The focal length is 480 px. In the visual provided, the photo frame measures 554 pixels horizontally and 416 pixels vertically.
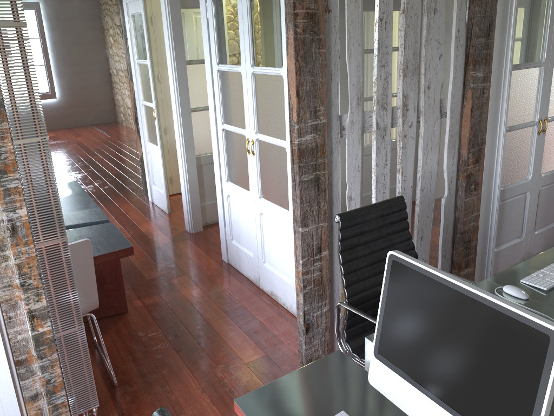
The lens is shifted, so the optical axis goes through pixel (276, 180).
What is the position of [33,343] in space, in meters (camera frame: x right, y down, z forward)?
(-0.97, 0.65, 1.91)

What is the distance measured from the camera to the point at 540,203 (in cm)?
373

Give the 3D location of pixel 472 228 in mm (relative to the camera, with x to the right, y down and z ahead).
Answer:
(1303, 315, 3202)

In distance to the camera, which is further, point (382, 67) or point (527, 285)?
point (382, 67)

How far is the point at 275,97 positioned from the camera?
9.52 ft

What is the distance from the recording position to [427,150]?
9.35 feet

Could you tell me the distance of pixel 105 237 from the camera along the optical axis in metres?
2.95

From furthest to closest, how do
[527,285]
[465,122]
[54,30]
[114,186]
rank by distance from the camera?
[54,30], [114,186], [465,122], [527,285]

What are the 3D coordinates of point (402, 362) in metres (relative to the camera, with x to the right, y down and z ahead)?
(0.34, 0.49, 1.31)

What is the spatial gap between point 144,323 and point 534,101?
310cm

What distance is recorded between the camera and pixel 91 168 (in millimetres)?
7252

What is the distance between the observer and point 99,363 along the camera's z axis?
2.83 m

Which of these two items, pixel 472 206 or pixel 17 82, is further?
pixel 472 206

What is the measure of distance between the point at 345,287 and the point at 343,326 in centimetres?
19

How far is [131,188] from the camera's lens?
614 cm

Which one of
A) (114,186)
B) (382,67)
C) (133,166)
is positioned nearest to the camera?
(382,67)

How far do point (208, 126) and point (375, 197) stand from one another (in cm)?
234

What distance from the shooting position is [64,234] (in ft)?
6.12

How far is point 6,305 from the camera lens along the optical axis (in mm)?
1823

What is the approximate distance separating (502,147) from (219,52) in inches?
80.0

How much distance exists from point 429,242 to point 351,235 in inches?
43.2

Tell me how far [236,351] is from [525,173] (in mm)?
2413

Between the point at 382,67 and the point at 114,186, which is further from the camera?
the point at 114,186
